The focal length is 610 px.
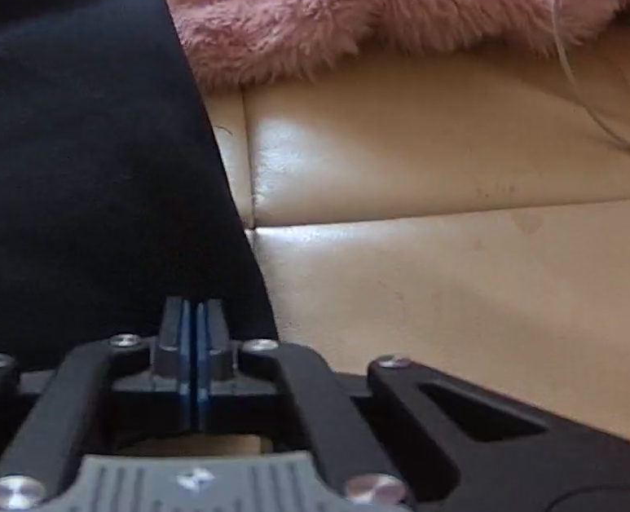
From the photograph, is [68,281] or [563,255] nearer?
[68,281]

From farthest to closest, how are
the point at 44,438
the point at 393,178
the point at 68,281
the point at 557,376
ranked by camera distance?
the point at 393,178, the point at 557,376, the point at 68,281, the point at 44,438

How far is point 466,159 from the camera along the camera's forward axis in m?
0.235

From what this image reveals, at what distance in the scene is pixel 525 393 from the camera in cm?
17.7

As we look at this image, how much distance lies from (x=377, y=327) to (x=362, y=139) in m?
0.085

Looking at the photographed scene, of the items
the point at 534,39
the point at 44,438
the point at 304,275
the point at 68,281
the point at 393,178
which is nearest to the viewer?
the point at 44,438

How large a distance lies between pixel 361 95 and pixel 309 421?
0.666 feet

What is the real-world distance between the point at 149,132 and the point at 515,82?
0.581 ft

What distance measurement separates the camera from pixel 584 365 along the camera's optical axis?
0.182m

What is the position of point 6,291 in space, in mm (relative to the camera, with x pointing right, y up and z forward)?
(-79, -11, 144)

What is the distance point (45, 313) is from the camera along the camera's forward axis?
0.144m

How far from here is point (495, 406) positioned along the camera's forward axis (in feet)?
0.265

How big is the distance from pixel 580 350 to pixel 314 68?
0.531 ft

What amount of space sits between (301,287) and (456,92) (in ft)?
0.397

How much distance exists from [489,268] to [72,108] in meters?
0.146

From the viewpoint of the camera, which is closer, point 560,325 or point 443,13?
point 560,325

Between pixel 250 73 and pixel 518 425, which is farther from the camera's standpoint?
pixel 250 73

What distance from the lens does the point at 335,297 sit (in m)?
0.197

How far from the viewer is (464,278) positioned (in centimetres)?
20.1

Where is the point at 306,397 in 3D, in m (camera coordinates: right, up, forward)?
(-0.001, -0.019, 0.081)

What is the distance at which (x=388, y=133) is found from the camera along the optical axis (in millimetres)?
242

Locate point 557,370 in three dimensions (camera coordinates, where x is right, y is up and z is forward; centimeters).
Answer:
(7.8, -3.8, 18.1)

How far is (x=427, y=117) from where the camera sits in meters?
0.248
